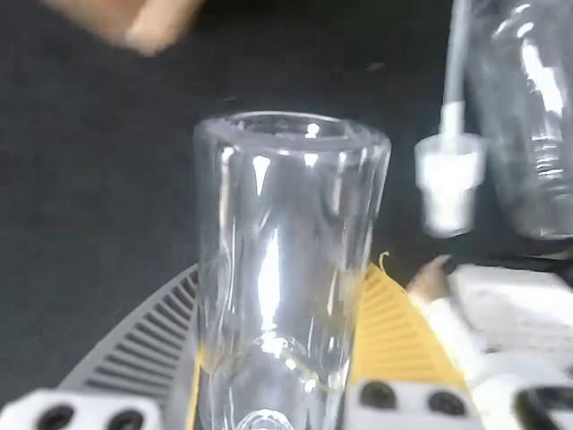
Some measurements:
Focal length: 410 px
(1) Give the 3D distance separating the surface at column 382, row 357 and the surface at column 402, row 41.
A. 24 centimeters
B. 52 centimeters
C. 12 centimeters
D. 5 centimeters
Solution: C
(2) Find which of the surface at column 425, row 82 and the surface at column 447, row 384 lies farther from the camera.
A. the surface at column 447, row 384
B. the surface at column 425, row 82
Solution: B
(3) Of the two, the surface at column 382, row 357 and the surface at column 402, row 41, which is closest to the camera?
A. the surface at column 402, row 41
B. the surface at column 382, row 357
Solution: B
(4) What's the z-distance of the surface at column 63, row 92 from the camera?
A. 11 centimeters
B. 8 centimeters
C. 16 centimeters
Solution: C
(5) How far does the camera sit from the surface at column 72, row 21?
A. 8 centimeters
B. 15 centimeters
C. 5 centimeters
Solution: B
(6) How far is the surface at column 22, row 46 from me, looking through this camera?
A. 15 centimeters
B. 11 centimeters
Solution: A
